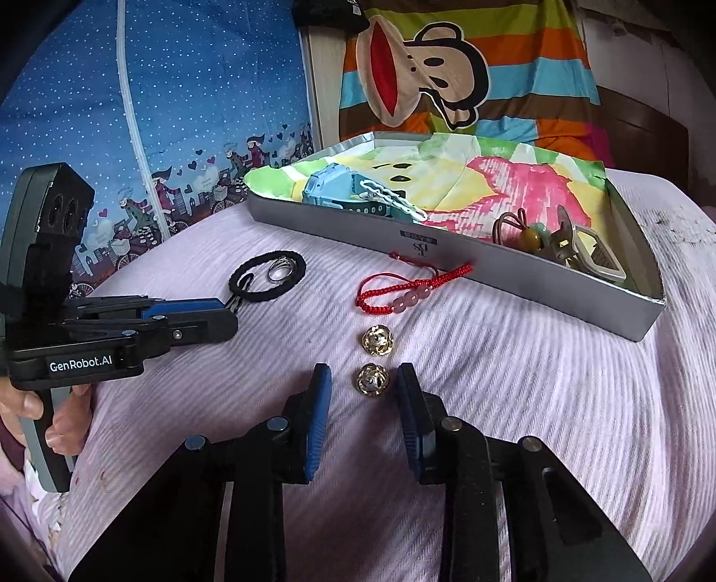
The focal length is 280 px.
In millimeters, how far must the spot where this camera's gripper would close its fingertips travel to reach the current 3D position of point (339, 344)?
19

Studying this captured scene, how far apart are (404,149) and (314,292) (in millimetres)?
296

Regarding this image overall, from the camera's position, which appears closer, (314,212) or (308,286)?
(308,286)

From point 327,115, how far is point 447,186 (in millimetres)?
1180

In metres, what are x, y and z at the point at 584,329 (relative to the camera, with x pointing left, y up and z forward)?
(-0.121, -0.015, 0.111)

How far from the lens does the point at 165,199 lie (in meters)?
0.616

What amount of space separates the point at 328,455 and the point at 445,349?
68 millimetres

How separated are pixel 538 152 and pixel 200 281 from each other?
387 millimetres

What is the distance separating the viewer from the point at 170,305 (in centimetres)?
13.0

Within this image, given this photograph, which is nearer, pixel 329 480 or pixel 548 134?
pixel 329 480

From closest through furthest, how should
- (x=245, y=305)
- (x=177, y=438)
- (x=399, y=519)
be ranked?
(x=399, y=519), (x=177, y=438), (x=245, y=305)

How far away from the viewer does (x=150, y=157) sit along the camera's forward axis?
0.533 metres

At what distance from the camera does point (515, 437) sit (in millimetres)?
82

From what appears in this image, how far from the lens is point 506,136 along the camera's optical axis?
33.85 inches

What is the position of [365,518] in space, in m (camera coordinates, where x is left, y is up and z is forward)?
(-0.002, -0.073, 0.072)

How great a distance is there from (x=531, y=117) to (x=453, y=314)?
4.142 ft

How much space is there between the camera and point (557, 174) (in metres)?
0.235

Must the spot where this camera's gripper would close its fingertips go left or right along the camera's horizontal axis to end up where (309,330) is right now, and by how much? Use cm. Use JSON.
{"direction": "left", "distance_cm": 2.7}

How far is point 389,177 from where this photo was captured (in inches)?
11.35

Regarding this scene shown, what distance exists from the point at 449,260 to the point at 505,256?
1.36 inches

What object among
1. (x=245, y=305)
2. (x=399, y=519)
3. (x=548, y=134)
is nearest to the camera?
(x=399, y=519)

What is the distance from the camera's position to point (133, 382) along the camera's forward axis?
0.373 feet

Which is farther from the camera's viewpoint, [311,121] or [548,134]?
[311,121]

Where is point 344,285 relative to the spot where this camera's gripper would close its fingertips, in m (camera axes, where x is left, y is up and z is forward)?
(0.010, 0.046, 0.031)

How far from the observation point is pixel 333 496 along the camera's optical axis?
0.079 metres

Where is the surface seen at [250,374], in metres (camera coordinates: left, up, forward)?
(0.052, -0.034, 0.121)

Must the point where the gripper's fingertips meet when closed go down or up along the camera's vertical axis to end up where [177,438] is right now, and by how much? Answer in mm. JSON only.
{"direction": "down", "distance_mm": 25}
